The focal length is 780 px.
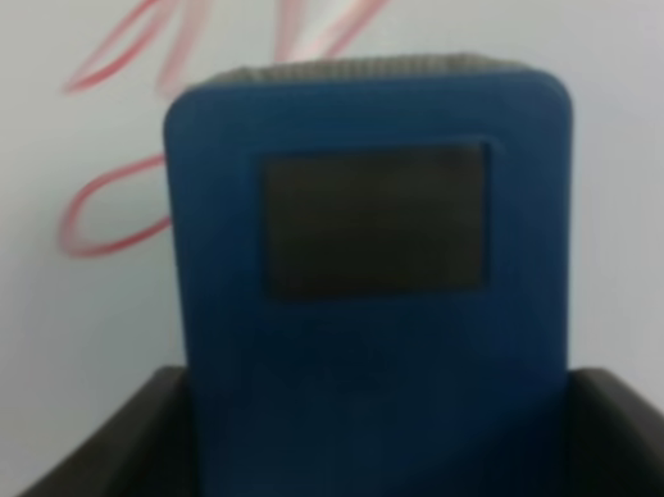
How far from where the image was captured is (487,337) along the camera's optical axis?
10.3 cm

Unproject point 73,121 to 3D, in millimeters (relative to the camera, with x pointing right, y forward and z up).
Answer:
(-72, 216, 35)

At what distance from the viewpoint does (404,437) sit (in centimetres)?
10.5

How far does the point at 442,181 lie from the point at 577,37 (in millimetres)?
128

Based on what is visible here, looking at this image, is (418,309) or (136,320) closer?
(418,309)

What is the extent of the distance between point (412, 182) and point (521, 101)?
0.017 meters

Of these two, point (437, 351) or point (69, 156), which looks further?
point (69, 156)

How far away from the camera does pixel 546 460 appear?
0.106 metres

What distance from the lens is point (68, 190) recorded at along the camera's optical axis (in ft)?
0.712

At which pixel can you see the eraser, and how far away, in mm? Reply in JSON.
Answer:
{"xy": [373, 324], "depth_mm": 102}

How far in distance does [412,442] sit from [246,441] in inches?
0.87

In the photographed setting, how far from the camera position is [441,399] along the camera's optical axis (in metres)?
0.104

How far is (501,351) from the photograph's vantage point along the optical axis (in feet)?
0.338

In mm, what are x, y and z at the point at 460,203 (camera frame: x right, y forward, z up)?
(16, 100, 6)

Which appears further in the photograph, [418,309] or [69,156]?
[69,156]

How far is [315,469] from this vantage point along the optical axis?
0.105 meters

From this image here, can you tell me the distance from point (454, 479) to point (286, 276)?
1.41 inches

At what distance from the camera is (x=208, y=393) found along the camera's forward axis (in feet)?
0.340
